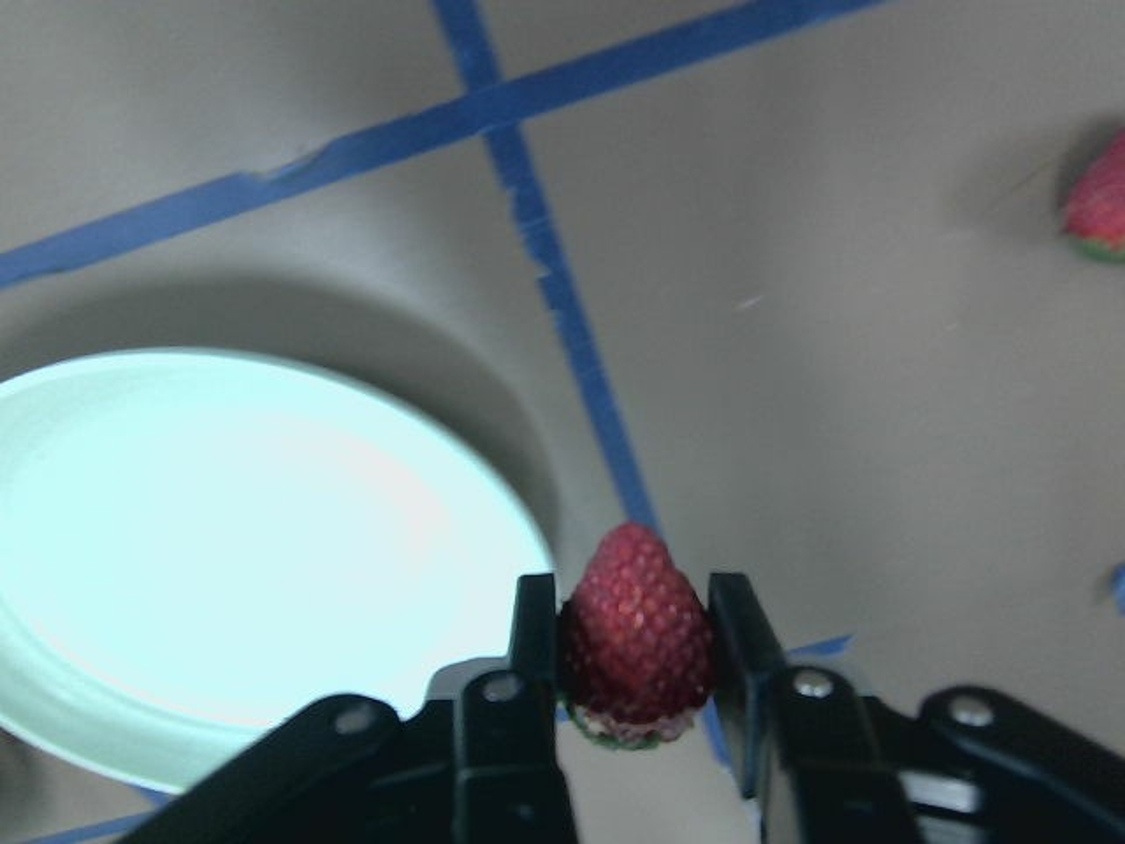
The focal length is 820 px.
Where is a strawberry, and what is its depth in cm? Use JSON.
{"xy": [637, 635], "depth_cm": 13.2}
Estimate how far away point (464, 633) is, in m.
0.29
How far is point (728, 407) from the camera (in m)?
0.25
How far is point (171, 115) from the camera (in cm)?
19.1
